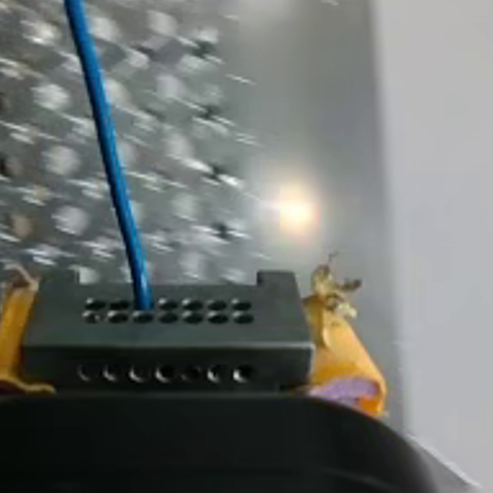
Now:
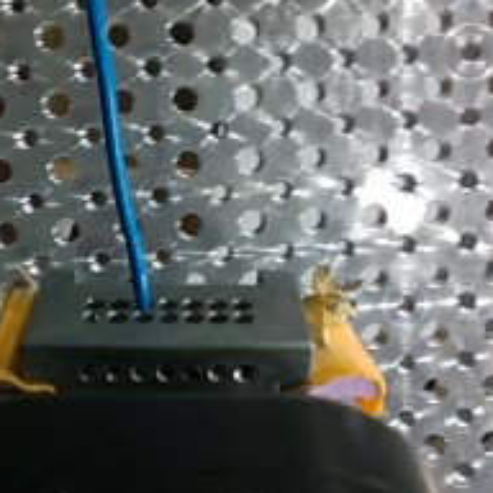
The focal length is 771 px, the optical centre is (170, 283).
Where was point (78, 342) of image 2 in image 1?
on the gripper
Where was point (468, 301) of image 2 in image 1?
hidden
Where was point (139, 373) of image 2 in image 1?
on the gripper
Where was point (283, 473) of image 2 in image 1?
on the gripper
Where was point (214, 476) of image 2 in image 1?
on the gripper
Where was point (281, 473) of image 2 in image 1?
on the gripper
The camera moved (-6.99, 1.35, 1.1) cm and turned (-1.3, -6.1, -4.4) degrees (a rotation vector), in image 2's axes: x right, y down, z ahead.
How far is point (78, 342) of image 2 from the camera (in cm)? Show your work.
Match in image 1: it moves with the camera, so can't triangulate
Depth by eye ≈ 11.0 cm
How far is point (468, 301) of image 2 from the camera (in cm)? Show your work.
Match in image 1: hidden, so can't triangulate
Depth by eye ≈ 27.3 cm
